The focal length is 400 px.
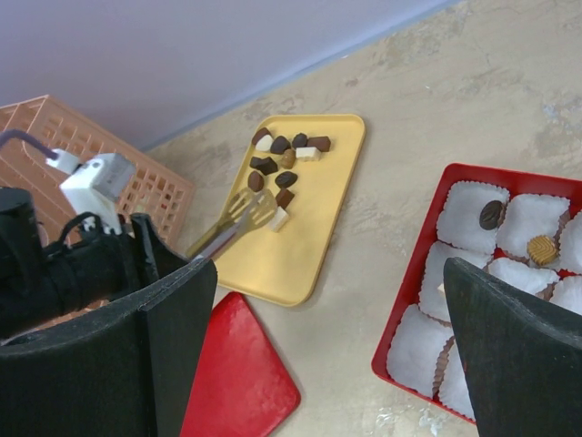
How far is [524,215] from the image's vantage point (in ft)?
1.35

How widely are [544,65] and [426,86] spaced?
156 mm

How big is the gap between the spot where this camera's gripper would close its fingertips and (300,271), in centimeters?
41.3

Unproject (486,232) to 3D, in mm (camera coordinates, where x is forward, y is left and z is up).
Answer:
(423, -221, -16)

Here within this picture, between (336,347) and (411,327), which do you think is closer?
(411,327)

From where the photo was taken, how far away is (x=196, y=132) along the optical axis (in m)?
0.84

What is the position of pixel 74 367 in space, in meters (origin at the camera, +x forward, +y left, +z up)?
(0.073, 0.038, -0.026)

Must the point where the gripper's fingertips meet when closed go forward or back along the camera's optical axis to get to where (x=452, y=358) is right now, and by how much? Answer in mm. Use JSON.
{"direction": "forward", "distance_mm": 235}

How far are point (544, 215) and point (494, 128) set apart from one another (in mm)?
140

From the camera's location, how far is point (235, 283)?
0.61 metres

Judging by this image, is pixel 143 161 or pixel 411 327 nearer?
pixel 411 327

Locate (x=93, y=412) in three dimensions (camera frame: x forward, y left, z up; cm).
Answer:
(7.8, 3.7, -3.7)

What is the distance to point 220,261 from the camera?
65.2 centimetres

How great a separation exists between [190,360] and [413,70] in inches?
22.92

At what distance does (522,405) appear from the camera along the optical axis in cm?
8.3

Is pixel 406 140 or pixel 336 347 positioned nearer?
pixel 336 347

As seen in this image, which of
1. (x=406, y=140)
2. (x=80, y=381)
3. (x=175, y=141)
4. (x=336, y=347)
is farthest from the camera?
(x=175, y=141)

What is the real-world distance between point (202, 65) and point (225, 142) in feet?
0.48

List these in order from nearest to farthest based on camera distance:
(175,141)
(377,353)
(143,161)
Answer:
(377,353), (143,161), (175,141)

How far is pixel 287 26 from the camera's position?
686 millimetres

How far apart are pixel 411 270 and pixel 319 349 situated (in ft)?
0.53

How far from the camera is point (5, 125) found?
683 millimetres

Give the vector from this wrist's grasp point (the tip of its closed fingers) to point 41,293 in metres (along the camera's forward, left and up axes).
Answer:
(0.193, 0.217, -0.044)

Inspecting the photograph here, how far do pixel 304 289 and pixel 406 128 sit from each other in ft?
0.89

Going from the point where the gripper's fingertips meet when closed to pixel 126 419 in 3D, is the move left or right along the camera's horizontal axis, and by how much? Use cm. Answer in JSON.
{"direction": "left", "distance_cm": 5.0}

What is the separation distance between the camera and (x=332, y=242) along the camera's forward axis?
1.805ft

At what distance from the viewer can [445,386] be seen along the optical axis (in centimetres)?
38.2
